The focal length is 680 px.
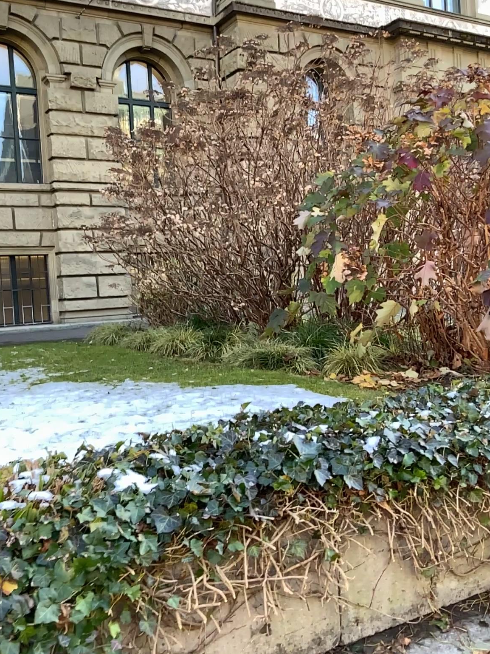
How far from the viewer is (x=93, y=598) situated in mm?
1463

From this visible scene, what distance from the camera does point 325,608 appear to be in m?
1.98

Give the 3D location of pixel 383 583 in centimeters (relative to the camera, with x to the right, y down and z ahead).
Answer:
(42, 78, 209)

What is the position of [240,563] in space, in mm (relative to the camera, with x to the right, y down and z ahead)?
(-13, 616, 1782)

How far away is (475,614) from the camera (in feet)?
7.04

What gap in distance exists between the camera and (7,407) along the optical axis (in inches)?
148

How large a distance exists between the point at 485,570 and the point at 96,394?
246cm

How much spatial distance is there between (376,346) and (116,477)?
2.94m

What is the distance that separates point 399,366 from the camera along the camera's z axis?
15.3 feet

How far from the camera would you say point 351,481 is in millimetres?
1972

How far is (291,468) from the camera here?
1922 millimetres

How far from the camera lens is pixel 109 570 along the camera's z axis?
151 centimetres

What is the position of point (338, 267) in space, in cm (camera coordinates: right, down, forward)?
(53, -33, 379)

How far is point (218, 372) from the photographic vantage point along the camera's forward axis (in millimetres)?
4786

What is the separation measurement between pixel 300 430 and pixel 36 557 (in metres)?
0.95

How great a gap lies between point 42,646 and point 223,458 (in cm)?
74
